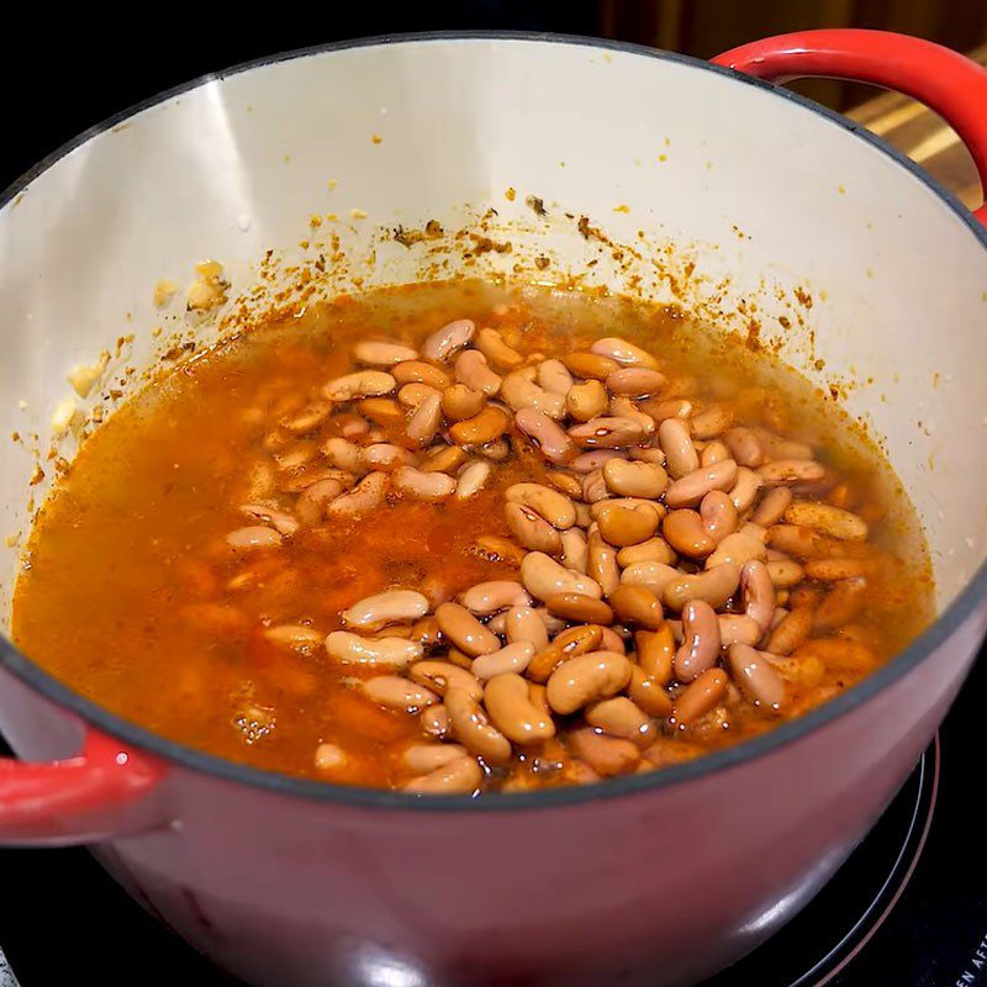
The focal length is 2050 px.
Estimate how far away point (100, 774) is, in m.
0.318
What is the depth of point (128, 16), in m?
0.528
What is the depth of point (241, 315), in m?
0.519
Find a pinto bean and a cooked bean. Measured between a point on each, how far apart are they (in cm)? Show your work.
Pinto bean: at (586, 680), depth ≈ 38.9 cm
Cooked bean: at (371, 649), depth ≈ 41.2 cm
Difference in the image plane ≈ 4.2 cm
Depth difference = 41.2 - 38.9 = 2.3 cm
Total distance = sqrt(difference in the image plane^2 + depth difference^2) = sqrt(4.2^2 + 2.3^2) = 4.8 cm
